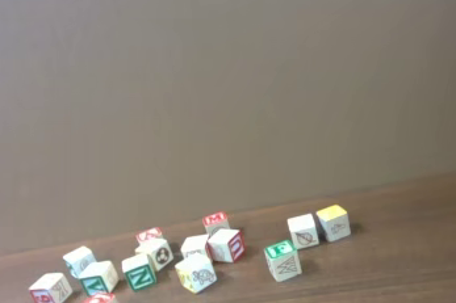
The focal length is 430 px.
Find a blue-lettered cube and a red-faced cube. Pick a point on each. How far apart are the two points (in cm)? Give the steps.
Blue-lettered cube: at (137, 269), depth ≈ 50.3 cm
Red-faced cube: at (225, 242), depth ≈ 50.6 cm
Difference in the image plane ≈ 10.9 cm
Depth difference = 50.6 - 50.3 = 0.3 cm
Distance = √(difference in the image plane² + depth difference²) = √(10.9² + 0.3²) = 10.9 cm
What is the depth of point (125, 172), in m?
0.630
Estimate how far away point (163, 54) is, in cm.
55.5
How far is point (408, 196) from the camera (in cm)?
57.7
